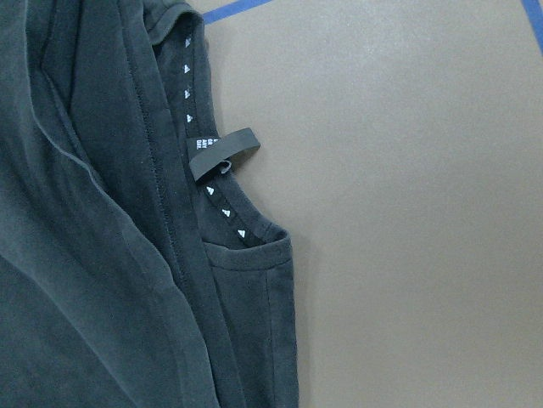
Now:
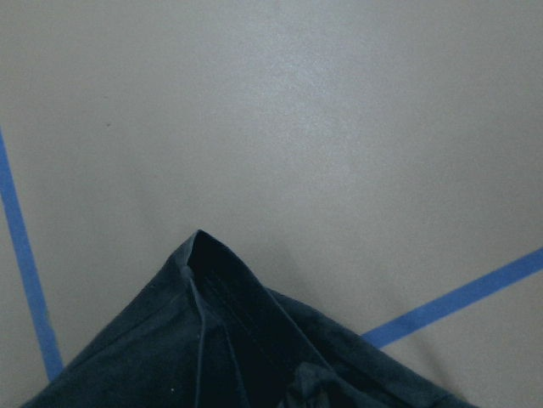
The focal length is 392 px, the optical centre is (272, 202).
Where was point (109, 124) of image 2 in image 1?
out of view
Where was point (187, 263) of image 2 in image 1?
out of view
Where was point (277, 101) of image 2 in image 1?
out of view
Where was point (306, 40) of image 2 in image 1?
out of view
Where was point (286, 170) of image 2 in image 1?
out of view
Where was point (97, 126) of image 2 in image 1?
out of view
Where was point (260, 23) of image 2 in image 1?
out of view
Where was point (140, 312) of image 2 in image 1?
out of view
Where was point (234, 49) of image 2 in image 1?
out of view
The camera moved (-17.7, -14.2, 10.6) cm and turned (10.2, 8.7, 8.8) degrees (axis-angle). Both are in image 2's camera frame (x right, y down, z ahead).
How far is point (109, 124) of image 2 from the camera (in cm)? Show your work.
In image 1: out of view, so can't triangulate
Depth by eye ~ 25.7 cm
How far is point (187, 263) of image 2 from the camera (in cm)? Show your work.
In image 1: out of view, so can't triangulate
Depth by eye ~ 22.0 cm
